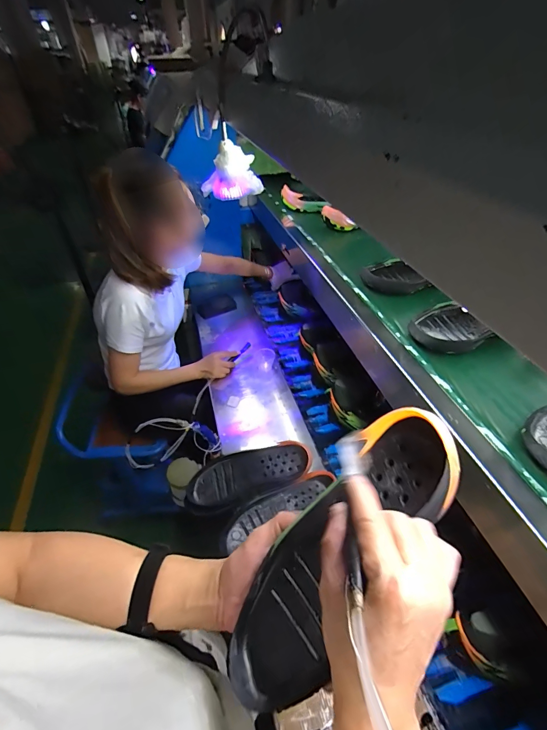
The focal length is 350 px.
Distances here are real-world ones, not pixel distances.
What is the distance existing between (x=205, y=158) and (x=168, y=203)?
312 mm

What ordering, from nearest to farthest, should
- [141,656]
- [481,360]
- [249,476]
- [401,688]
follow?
1. [401,688]
2. [141,656]
3. [481,360]
4. [249,476]

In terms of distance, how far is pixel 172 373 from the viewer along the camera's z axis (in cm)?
105.9

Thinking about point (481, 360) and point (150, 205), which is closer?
point (481, 360)

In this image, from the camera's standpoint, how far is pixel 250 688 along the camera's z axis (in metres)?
0.283

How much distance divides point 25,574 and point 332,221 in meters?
0.973

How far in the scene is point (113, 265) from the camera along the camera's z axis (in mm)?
898

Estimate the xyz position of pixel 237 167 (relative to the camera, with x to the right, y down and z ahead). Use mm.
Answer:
(-90, -488, 855)

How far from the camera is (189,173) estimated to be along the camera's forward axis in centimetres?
122.2

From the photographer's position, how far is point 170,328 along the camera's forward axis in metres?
1.048

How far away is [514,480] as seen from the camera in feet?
1.443

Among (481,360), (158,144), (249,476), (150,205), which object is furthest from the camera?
(158,144)

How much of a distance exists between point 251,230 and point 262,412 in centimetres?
82.8

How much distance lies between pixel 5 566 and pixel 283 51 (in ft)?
4.093

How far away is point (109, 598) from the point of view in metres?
0.348

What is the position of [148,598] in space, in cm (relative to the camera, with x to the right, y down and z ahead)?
(-13.1, 24.4, 36.2)

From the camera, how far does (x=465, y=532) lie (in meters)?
0.708

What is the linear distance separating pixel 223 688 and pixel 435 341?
0.515 m

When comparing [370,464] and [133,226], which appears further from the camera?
[133,226]

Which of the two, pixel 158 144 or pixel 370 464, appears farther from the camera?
pixel 158 144

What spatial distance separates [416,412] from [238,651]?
0.262 metres

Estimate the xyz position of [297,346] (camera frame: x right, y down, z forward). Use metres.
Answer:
(0.087, -0.069, 1.260)

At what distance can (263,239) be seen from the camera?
148.8 centimetres
